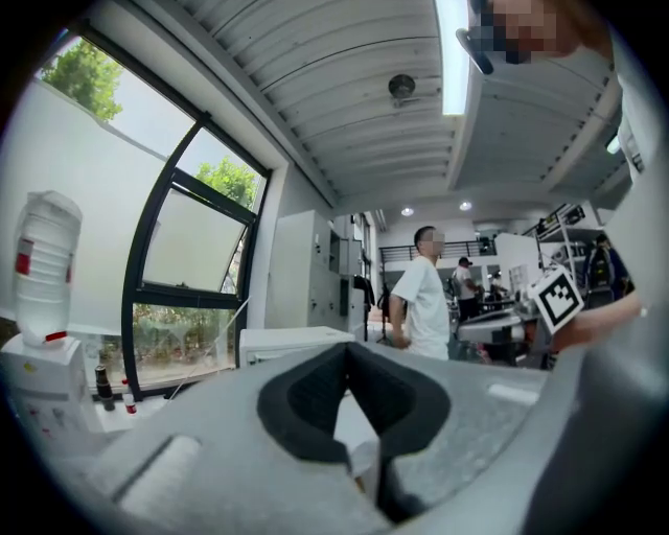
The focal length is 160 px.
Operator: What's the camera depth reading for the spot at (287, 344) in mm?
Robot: Around 461mm.
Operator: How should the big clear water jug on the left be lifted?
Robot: With a firm two-handed grip
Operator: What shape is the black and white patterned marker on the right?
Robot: The marker is a square, tilted to one side.
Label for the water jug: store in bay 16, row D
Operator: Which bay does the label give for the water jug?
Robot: Bay 16
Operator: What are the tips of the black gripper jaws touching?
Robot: Each other
